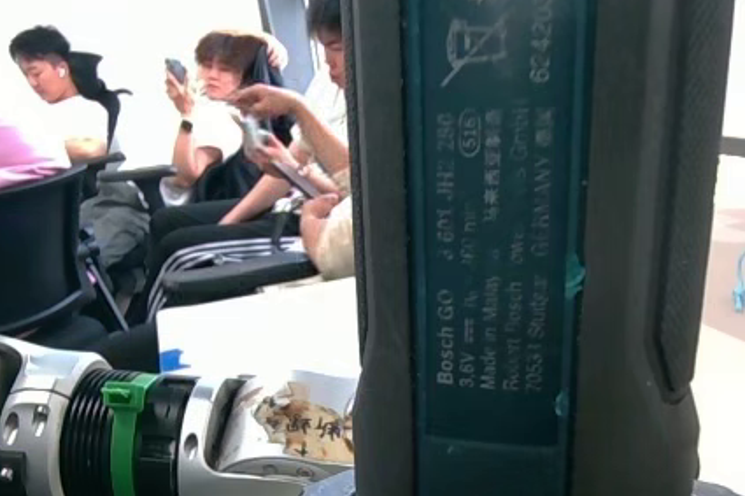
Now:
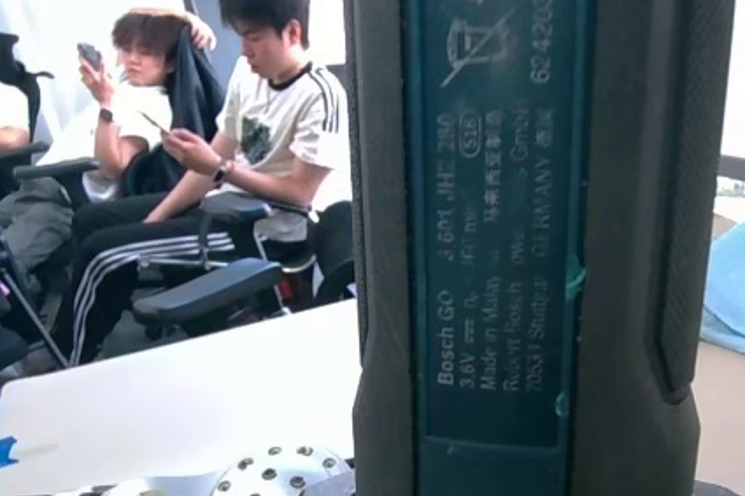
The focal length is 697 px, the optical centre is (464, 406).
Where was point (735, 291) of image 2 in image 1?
out of view
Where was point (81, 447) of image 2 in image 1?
[246, 358]
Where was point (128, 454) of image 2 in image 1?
[294, 364]
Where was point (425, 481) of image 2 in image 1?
on the gripper
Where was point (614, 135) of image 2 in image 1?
on the gripper
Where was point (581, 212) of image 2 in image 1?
on the gripper
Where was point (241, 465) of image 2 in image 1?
hidden
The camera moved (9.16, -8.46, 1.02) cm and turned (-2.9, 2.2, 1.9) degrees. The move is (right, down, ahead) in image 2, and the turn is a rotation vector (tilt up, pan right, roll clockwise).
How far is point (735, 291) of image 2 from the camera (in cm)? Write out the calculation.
Same point in image 1: out of view, so can't triangulate
Estimated depth ~ 57.1 cm
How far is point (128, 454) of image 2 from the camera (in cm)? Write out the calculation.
Same point in image 1: (294, 364)
Lens distortion: small
With the camera's turn undone = (294, 364) rotated by (2.9, -2.2, -1.9) degrees = (263, 334)
Parallax in x = 263 - 128 = 135 px
Pixels from centre = 263 - 464 = -201 px
Depth = (focal length * move right - pixels from centre * move ahead) / parallax = (697 * 9.16 - (-201) * 1.02) / 135 = (6384.52 - (-205.02)) / 135 = 6589.54 / 135 = 48.8 cm
